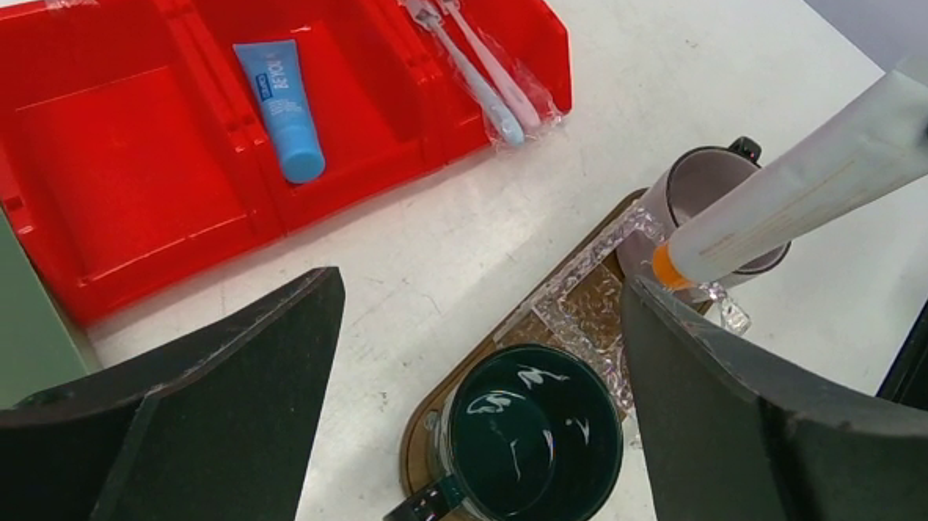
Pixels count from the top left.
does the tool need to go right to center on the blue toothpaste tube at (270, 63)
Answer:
No.
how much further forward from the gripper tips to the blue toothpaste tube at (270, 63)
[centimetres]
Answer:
26.9 cm.
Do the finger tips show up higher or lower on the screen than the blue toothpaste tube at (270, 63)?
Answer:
Lower.
